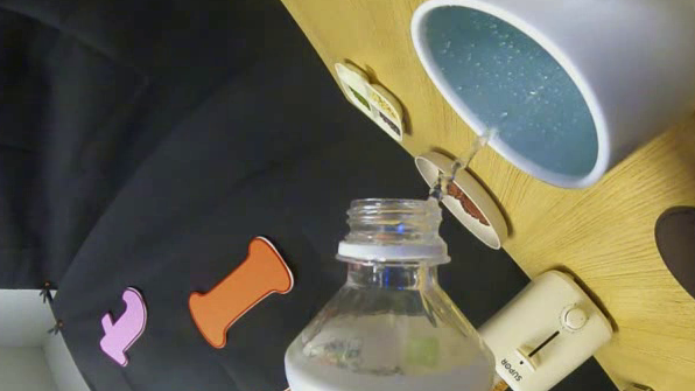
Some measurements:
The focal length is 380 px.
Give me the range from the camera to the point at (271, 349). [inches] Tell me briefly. That's 28.8 inches.
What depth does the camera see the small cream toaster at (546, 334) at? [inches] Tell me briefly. Depth: 13.5 inches.
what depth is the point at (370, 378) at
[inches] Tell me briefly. The camera is 2.9 inches from the point at (370, 378).
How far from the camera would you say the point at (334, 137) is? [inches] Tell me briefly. It's roughly 33.3 inches from the lens.
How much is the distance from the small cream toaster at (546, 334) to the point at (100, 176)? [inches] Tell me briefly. 49.7 inches or so.
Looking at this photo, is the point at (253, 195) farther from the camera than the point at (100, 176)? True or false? false
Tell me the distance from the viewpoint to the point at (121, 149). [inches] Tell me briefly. About 42.0 inches from the camera.
